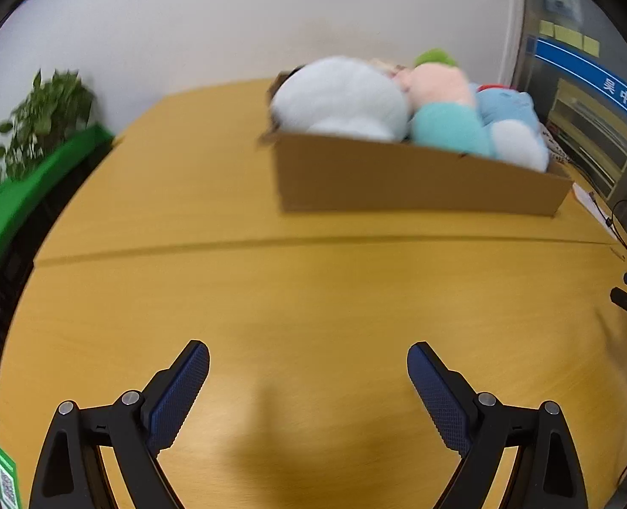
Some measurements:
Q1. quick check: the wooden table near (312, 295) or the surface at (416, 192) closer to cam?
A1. The wooden table near (312, 295)

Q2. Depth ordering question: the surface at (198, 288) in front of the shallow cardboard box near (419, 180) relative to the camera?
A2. Yes

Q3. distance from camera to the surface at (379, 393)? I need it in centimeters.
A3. 16.6 cm

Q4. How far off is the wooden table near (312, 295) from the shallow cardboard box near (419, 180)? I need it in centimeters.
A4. 17.8 cm

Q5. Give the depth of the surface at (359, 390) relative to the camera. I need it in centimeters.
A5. 16.8 cm

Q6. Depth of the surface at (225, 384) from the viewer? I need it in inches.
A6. 6.6 in

